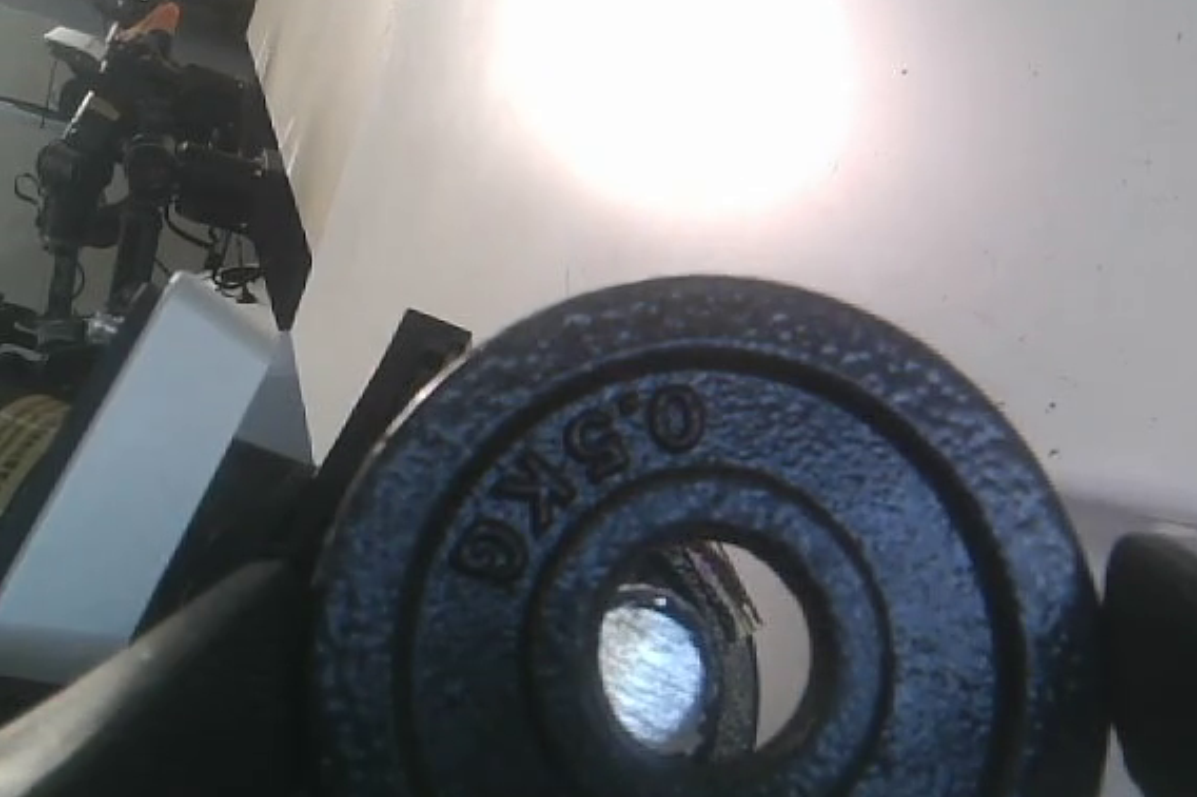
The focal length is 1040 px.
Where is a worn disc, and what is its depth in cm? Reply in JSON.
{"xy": [759, 416], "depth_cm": 10.2}
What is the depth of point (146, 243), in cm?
139.5
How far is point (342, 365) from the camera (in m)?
0.782
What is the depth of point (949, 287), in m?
0.272
